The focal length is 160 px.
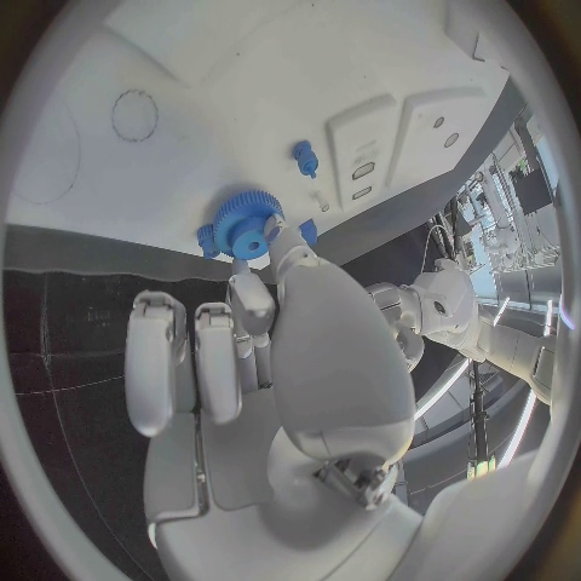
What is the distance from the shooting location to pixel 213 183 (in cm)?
9.8

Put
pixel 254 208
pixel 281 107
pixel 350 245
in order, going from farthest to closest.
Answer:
pixel 350 245 → pixel 254 208 → pixel 281 107

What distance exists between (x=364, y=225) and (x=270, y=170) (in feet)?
0.804

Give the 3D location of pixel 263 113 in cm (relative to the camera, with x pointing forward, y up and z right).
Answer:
(6.8, 7.7, -1.2)

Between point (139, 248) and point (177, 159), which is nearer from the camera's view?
point (177, 159)

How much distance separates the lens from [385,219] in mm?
295

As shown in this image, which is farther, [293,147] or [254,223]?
[254,223]

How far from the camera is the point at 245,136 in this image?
7.7cm

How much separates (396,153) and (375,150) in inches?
1.29

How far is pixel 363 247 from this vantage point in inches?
17.78

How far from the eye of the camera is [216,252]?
0.141 metres

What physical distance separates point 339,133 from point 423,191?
0.258 metres

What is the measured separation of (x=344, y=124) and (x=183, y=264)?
0.198 m

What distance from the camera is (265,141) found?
0.085m

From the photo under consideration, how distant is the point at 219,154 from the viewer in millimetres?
81

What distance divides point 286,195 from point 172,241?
0.113 meters

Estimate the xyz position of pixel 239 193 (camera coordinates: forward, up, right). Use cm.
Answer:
(11.7, 6.1, -3.7)

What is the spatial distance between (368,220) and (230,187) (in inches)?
10.10

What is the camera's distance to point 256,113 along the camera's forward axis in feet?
0.220

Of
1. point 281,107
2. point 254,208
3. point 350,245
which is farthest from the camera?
point 350,245

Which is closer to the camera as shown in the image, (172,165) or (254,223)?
(172,165)

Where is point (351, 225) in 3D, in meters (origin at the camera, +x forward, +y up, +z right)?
(0.264, 0.090, 0.116)

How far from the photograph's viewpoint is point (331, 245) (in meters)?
0.325
